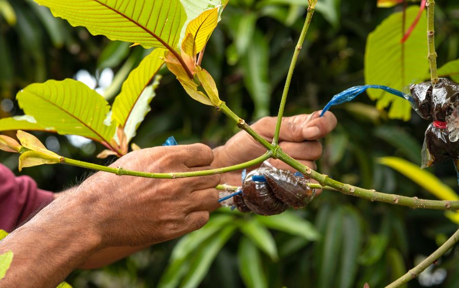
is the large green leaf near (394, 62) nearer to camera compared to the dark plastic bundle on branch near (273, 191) Nope.
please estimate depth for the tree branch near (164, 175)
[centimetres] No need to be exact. Looking through the camera, the tree branch near (164, 175) is about 62 cm away.
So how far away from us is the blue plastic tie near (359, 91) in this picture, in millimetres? In camera coordinates, the blue plastic tie near (359, 91) has a depth of 682 mm.
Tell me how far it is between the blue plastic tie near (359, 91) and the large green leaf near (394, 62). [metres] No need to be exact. The segment joining the blue plastic tie near (359, 91) and the large green leaf near (394, 62) has a length of 0.15 m.
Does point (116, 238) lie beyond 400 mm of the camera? Yep.
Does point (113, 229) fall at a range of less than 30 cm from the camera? Nope.
